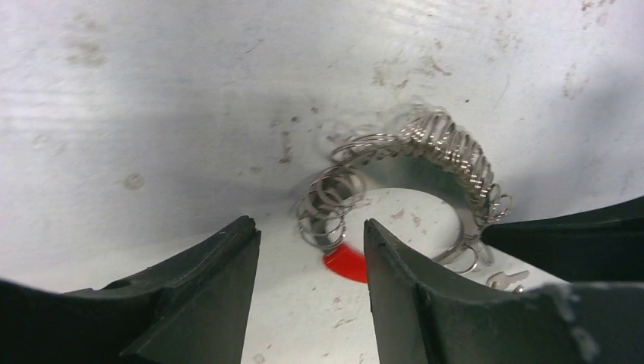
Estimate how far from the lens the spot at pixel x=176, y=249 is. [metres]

Estimated at 0.148 metres.

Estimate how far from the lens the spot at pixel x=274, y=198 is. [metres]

Estimated at 0.154 metres.

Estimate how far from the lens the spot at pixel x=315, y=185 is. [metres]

Estimated at 0.159 metres.

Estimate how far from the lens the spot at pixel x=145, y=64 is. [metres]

Estimated at 0.108 metres.

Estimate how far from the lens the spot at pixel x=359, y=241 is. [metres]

Estimated at 0.190 metres.

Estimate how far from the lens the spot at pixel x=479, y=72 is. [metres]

Estimated at 0.162 metres.

